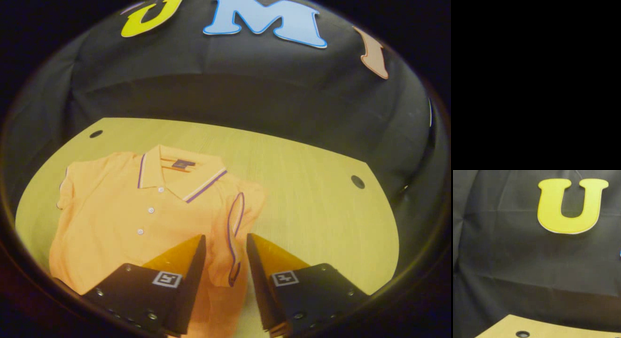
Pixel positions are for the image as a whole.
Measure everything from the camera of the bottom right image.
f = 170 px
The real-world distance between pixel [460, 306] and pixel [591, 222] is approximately 104.8 centimeters.
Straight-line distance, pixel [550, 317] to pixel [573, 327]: 13.0 centimeters.
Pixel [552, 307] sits 75.5 centimeters from the camera.
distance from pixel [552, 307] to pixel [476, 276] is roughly 53.3 centimeters
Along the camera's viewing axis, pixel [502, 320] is 74.8 centimeters out.
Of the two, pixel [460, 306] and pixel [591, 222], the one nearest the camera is pixel [591, 222].
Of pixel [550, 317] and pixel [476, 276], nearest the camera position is pixel [550, 317].
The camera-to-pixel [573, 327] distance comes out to 70.7 centimeters.
